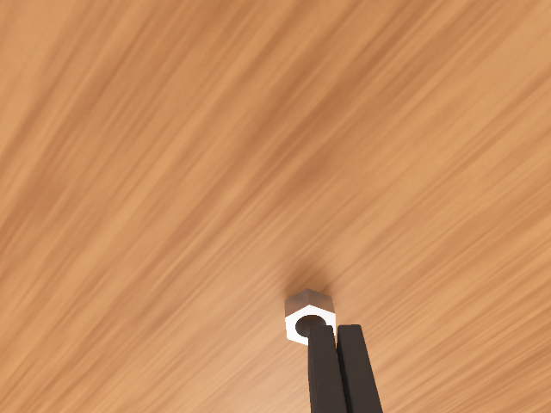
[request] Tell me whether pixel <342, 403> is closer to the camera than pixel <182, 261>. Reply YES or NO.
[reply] YES
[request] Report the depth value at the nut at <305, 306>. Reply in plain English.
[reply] Maybe 10.2 cm.
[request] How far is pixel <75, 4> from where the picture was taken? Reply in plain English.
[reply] About 7.5 cm from the camera.
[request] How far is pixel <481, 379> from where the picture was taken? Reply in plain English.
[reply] It's 12.6 cm away.
